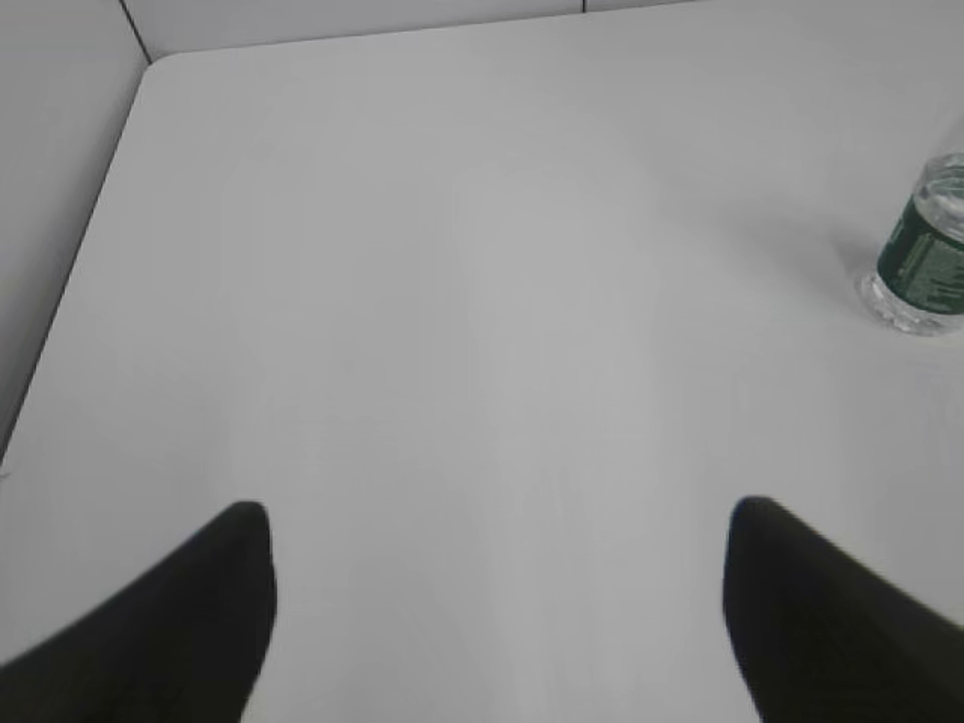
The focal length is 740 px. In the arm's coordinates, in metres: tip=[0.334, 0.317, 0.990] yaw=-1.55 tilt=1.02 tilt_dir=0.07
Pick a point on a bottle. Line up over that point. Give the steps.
Bottle: at (915, 286)
Spot straight below the gripper: below the picture
Error right in the picture ~ 0.206 m
Error up in the picture ~ 0.217 m
Picture right, in the arm's axes = (cos(yaw), sin(yaw)) = (cos(-1.55), sin(-1.55)) = (0.021, -1.000)
Picture up, in the arm's axes = (-sin(yaw), cos(yaw)) = (1.000, 0.021)
Move = error right * picture right + error up * picture up = 0.206 * (0.021, -1.000) + 0.217 * (1.000, 0.021) = (0.221, -0.201) m
Goal = tip + move = (0.334, 0.317) + (0.221, -0.201) = (0.555, 0.116) m
Length of the move = sqrt(0.221**2 + (-0.201)**2) = 0.299 m
Lined up already (within 0.02 m)? 0.299 >= 0.02, so no
